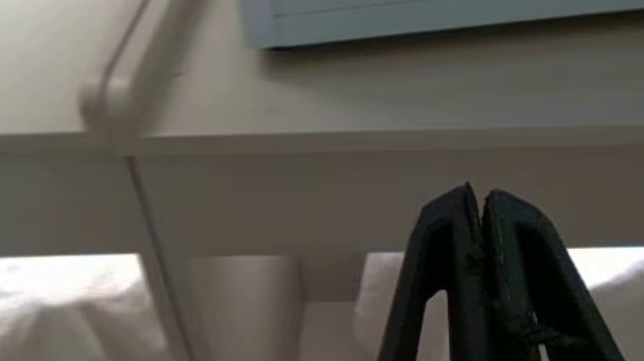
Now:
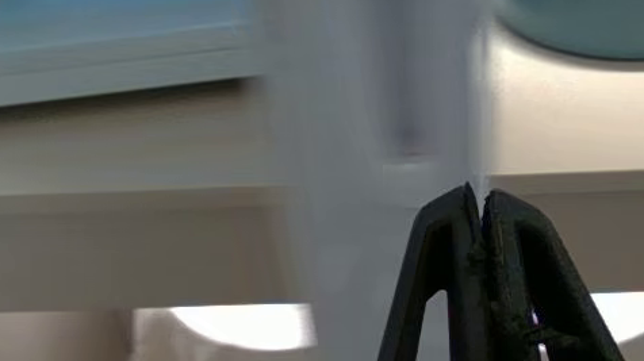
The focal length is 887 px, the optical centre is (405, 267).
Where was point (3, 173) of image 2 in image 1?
[378, 108]
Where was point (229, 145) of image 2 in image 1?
[603, 83]
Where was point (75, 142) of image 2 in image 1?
[438, 78]
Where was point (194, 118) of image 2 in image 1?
[552, 55]
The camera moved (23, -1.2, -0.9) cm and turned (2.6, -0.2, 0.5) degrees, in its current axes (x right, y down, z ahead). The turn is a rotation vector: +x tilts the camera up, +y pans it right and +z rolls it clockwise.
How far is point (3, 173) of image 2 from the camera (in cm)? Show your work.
Same point in image 1: (378, 108)
Lens distortion: small
Without the rotation = (378, 108) rotated by (-2.6, 0.2, -0.5) degrees = (380, 149)
Shift in x = 380 - 3 = 377 px
Pixels from centre = 380 - 405 = -25 px
Depth = (focal length · move right - pixels from centre · move ahead) / shift = (887 · 23 - (-25) · (-0.9)) / 377 = (20401 - 22.5) / 377 = 20378.5 / 377 = 54.1 cm
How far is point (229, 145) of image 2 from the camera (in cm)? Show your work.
Same point in image 1: (603, 83)
Lens distortion: small
Without the rotation = (603, 83) rotated by (-2.6, 0.2, -0.5) degrees = (603, 123)
Shift in x = 603 - 229 = 374 px
Pixels from centre = 603 - 405 = 198 px
Depth = (focal length · move right - pixels from centre · move ahead) / shift = (887 · 23 - 198 · (-0.9)) / 374 = (20401 - (-178.2)) / 374 = 20579.2 / 374 = 55.0 cm
